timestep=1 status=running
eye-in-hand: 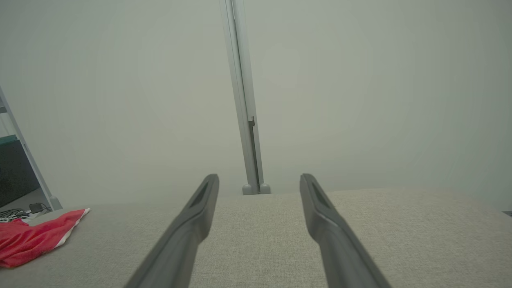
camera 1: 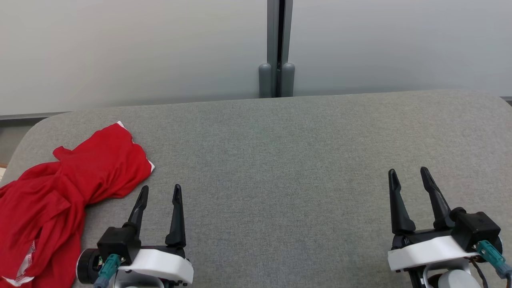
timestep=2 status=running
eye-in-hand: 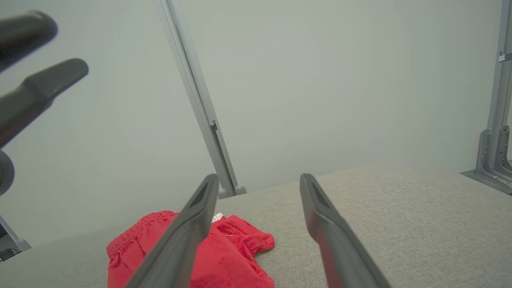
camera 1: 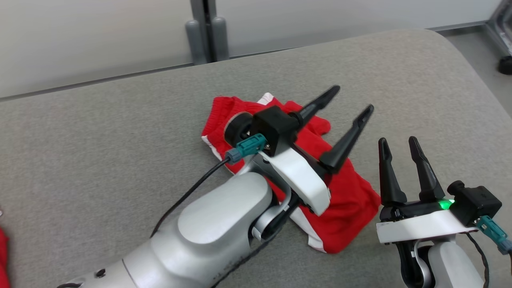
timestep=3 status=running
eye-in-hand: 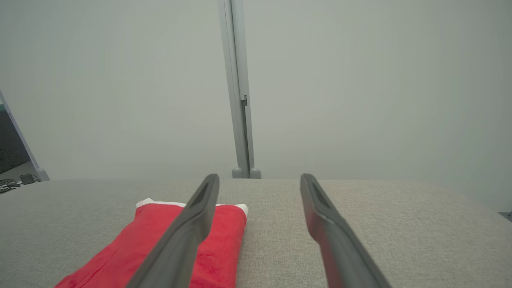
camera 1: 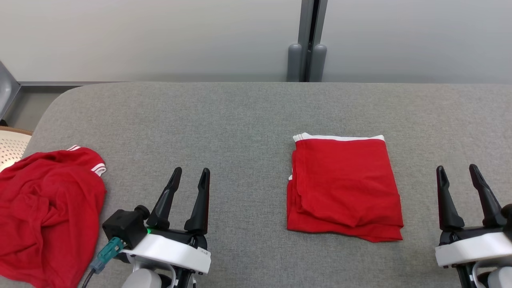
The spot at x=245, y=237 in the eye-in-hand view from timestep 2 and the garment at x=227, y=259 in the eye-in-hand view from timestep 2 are 56 mm apart.
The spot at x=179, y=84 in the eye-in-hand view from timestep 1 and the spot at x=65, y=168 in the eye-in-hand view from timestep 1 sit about 659 mm from each other.
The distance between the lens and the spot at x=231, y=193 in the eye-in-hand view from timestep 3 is 369 mm.
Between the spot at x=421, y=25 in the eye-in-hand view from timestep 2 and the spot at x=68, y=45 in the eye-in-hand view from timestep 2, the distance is 1096 mm.
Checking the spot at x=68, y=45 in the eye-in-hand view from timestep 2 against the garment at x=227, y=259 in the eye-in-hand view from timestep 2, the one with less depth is the garment at x=227, y=259 in the eye-in-hand view from timestep 2.
